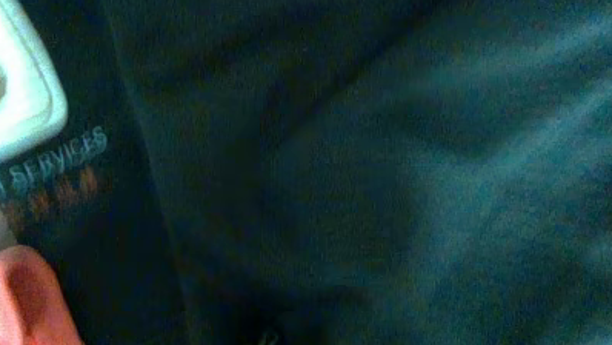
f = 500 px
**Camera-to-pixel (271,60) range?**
Roughly 97 mm from the viewpoint.

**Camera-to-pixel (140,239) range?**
Roughly 101 mm from the viewpoint.

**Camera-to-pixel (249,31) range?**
Roughly 95 mm from the viewpoint.

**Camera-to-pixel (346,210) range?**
Roughly 99 mm from the viewpoint.

